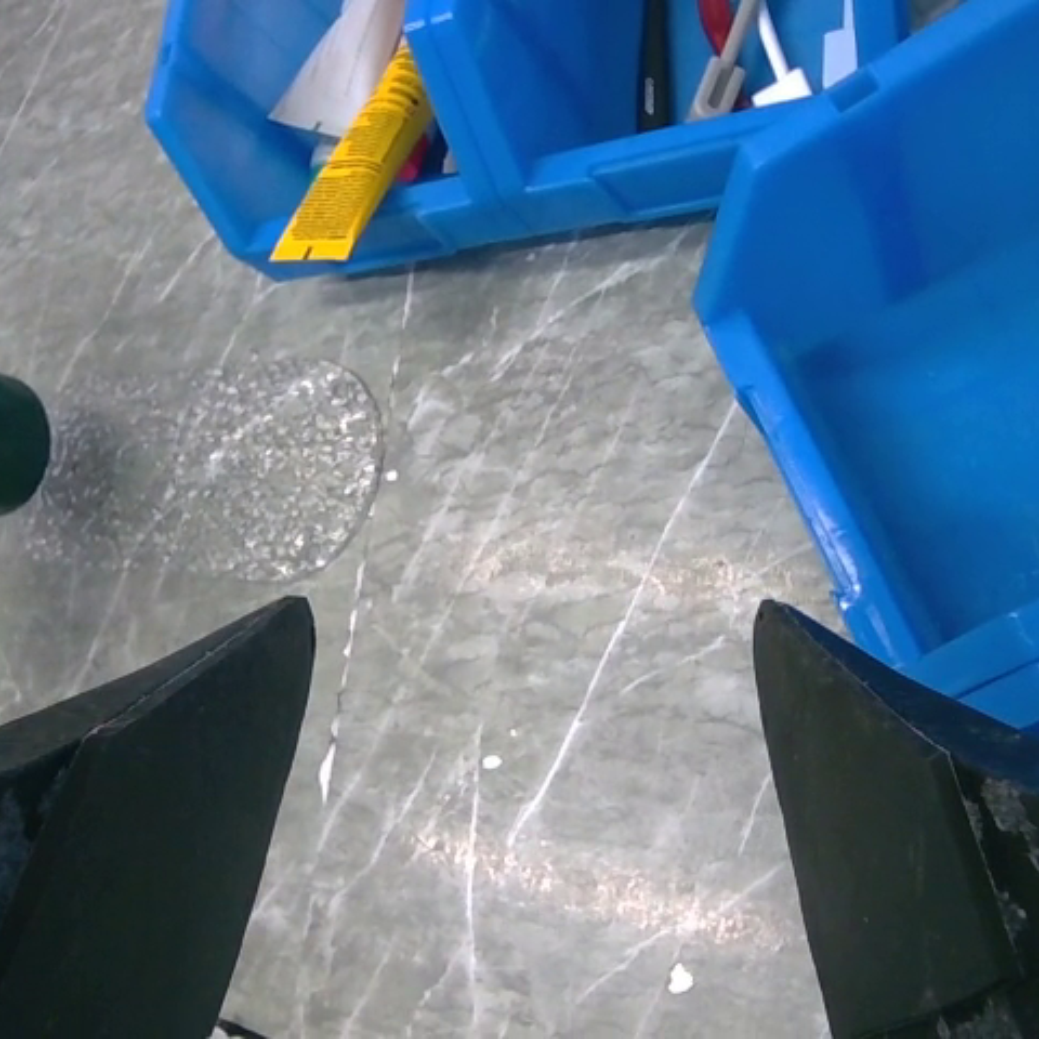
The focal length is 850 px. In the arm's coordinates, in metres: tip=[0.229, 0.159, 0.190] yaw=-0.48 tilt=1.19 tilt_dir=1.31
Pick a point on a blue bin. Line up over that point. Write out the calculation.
Blue bin: pixel (968, 286)
Spot straight below the gripper: (789, 682)
Offset right in the image ≈ 0.074 m
Offset up in the image ≈ 0.137 m
Image right, in the arm's axes = (cos(yaw), sin(yaw)) = (cos(-0.48), sin(-0.48)) = (0.887, -0.462)
Image up, in the arm's axes = (-sin(yaw), cos(yaw)) = (0.462, 0.887)
Move = offset right × image right + offset up × image up = 0.074 × (0.887, -0.462) + 0.137 × (0.462, 0.887) = (0.129, 0.087) m
Target = tip + move = (0.229, 0.159) + (0.129, 0.087) = (0.358, 0.246) m
Length of the move = √(0.129² + 0.087²) = 0.156 m
Lined up already (within 0.02 m)? 0.156 ≥ 0.02, so no
